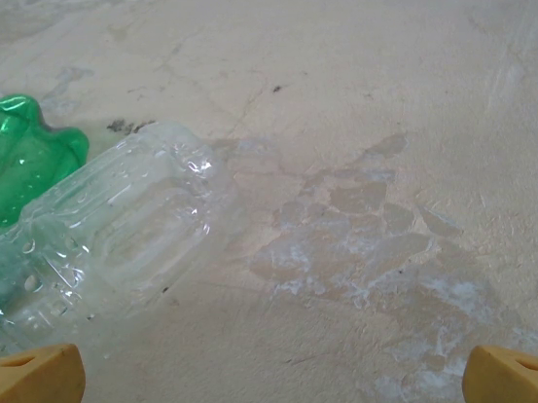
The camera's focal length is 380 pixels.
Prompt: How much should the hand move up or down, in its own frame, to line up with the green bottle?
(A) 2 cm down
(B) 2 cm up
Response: B

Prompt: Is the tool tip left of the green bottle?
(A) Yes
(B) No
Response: B

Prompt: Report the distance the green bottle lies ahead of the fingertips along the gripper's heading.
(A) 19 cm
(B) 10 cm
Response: B

